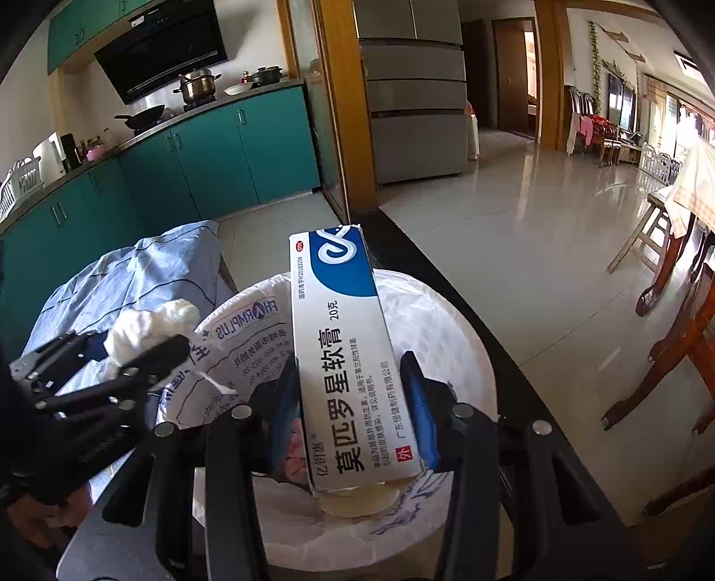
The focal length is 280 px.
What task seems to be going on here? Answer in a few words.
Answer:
Throwing trash into a bin
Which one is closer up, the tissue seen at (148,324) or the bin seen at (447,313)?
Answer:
tissue
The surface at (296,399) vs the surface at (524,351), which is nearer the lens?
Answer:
surface at (296,399)
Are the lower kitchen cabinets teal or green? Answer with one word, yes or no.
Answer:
Yes
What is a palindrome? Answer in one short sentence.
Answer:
A palindrome is a word or phrase that reads the same forwards and backwards.
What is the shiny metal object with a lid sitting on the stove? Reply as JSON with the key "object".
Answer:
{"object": "cooking pot"}
